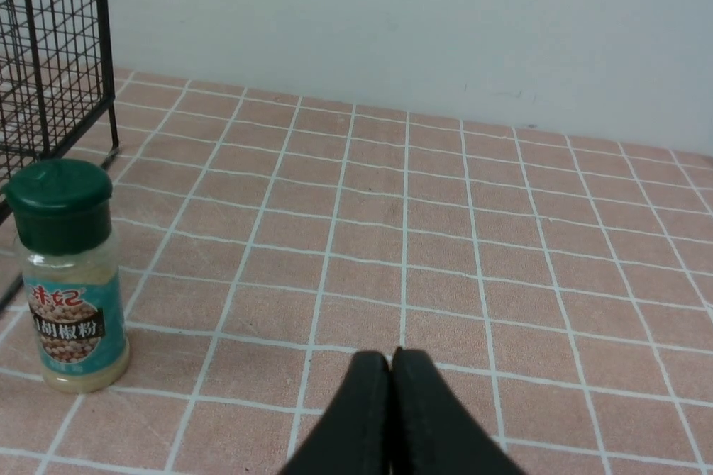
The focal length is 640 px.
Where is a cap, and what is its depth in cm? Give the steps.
Position in the image: (58, 192)
Edges: (58, 159), (58, 254)
Span in pixels = 254 - 159 = 95 px
Actual span ~ 3.8 cm
Depth = focal length * actual span / span in pixels = 640 * 3.8 / 95 = 25.6 cm
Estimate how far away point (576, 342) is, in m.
0.368
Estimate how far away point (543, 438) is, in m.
0.309
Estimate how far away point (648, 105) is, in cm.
58.0
